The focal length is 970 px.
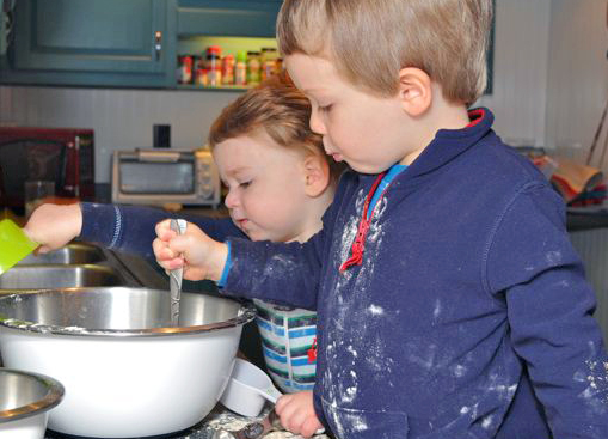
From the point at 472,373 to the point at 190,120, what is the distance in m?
3.43

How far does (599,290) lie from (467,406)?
312 centimetres

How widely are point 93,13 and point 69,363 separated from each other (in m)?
3.20

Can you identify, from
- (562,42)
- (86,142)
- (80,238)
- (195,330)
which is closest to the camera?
(195,330)

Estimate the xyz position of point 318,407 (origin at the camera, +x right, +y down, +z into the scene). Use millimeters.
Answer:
(15, 194, 1006)

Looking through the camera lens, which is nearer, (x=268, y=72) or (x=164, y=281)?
(x=164, y=281)

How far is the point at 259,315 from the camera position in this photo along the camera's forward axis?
1.38m

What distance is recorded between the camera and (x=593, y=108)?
4.07 meters

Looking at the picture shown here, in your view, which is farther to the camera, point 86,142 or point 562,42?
point 562,42

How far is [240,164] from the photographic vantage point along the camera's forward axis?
4.64ft

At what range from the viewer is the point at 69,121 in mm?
4147

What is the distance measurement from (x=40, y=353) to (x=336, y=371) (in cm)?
31

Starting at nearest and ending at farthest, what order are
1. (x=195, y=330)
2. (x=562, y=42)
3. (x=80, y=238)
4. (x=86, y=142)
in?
(x=195, y=330) → (x=80, y=238) → (x=86, y=142) → (x=562, y=42)

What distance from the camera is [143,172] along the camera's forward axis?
12.6 feet

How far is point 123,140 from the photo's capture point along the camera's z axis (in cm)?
421

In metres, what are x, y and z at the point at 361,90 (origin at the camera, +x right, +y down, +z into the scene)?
(0.06, -0.13, 0.98)

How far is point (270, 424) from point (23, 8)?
3141 mm

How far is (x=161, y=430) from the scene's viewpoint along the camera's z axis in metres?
0.89

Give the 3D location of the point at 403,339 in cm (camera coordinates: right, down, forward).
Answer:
(10, 12, 96)

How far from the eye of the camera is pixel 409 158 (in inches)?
41.1

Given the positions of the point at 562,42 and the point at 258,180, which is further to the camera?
the point at 562,42

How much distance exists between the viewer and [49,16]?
12.4ft

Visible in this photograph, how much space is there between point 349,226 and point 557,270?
0.87 ft
